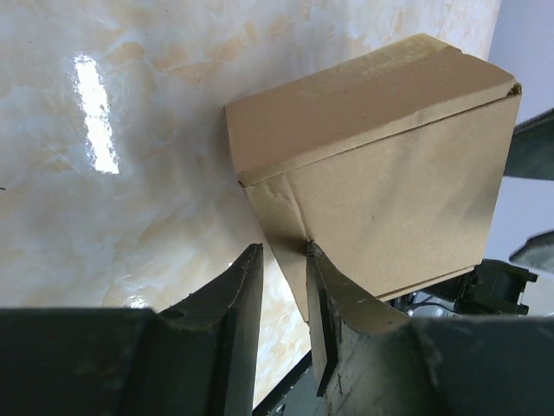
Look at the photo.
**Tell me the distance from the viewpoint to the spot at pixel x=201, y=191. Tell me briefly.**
16.2 centimeters from the camera.

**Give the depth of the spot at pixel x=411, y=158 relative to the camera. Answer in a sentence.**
The camera is 12.7 centimeters from the spot at pixel x=411, y=158.

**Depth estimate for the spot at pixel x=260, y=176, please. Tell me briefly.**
Depth: 11.8 centimeters.

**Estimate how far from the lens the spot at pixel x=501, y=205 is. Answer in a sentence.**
The depth is 72.8 centimeters.

